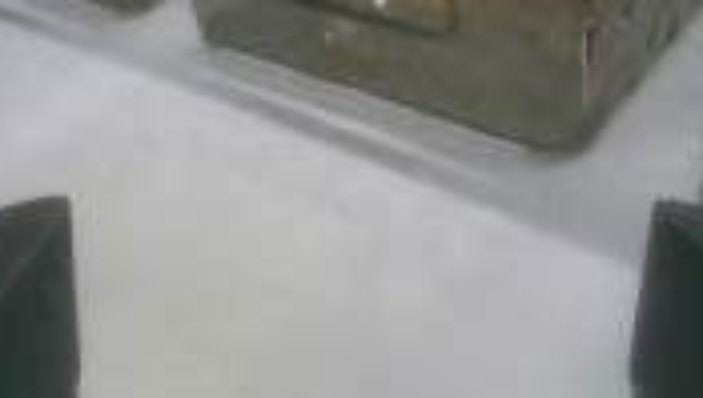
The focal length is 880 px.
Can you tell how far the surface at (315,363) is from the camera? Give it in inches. 8.2 inches
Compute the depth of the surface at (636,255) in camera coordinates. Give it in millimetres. 218 millimetres
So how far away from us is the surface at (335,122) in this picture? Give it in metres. 0.273 metres
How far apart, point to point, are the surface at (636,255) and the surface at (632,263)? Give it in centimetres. 0.3 centimetres
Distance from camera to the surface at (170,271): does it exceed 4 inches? yes
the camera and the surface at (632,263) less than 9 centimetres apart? no
